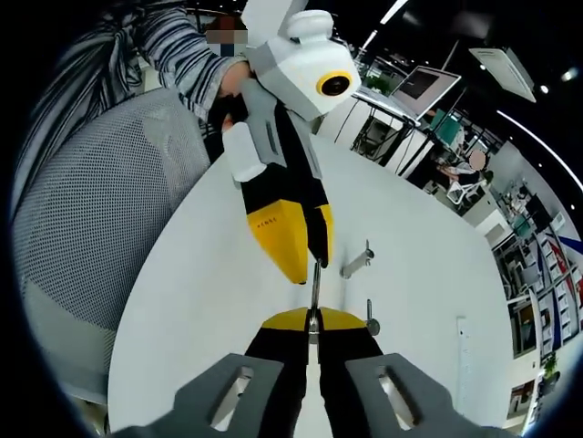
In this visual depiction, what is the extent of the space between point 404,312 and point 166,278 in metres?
0.35

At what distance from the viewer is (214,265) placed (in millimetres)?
213

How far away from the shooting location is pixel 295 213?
0.10m

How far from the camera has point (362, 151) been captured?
93.07 inches

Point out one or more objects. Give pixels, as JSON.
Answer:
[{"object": "thin cotter pin", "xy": [314, 284]}, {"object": "mesh chair", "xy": [110, 229]}]

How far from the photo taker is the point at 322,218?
0.14 m

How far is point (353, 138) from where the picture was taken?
1.86 metres

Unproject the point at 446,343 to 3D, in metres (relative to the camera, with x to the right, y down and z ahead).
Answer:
(0.281, 0.236, 0.239)

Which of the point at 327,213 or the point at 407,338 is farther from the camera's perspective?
the point at 407,338

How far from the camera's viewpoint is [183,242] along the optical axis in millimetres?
213

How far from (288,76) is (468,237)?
812 mm

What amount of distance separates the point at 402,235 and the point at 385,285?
142 millimetres

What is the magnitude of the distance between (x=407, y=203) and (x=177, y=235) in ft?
1.73

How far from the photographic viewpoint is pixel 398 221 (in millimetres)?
402

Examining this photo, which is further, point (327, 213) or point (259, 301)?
point (259, 301)

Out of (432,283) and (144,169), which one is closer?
(144,169)

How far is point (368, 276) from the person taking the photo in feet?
0.92

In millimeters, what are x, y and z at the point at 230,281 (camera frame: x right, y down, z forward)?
(-85, 69, 209)
